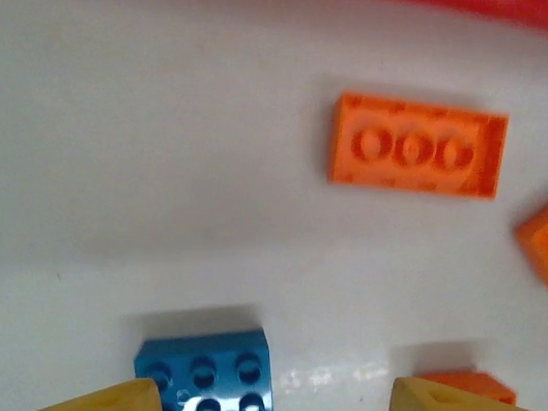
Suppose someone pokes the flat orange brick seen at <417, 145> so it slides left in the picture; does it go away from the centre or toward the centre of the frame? Toward the centre
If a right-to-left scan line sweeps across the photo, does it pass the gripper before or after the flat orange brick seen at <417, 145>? After
